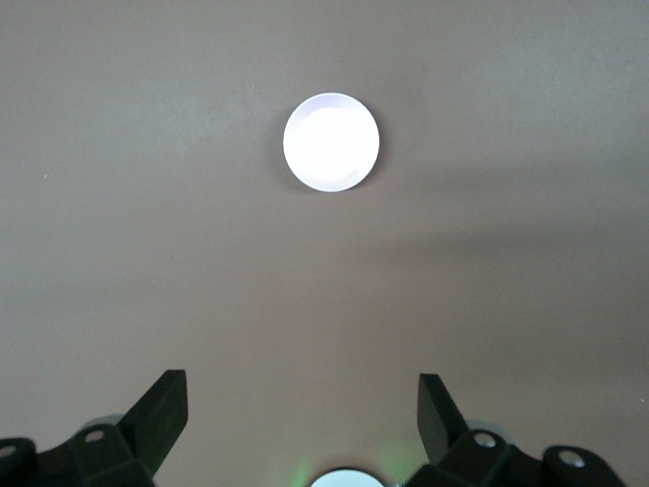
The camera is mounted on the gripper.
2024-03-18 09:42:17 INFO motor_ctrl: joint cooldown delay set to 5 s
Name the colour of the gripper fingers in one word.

Black

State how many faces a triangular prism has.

Five faces

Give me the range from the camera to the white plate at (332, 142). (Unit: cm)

approx. 52.3 cm

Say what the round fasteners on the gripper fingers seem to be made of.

Metal

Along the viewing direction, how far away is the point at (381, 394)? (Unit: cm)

approx. 62.9 cm

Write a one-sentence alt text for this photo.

Two dark gripper fingers reach over a plain greyish surface with a bright white disc and part of another at the bottom edge.

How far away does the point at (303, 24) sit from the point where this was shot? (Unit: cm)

approx. 50.2 cm

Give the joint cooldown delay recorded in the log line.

5 s

